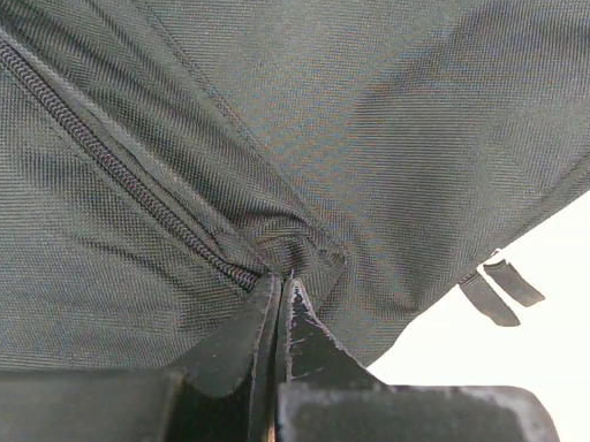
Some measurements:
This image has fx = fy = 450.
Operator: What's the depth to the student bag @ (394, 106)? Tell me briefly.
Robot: About 6.4 inches.
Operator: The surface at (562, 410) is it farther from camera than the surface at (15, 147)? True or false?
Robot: True
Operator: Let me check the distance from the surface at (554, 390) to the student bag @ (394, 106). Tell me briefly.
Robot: Close to 6.4 inches.
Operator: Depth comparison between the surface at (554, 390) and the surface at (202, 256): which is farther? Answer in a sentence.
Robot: The farther one is the surface at (554, 390).
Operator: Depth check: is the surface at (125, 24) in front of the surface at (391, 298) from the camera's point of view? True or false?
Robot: True
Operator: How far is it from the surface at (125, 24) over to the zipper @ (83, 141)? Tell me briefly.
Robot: About 1.6 inches apart.
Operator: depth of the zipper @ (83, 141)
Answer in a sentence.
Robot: Its depth is about 6.1 inches.
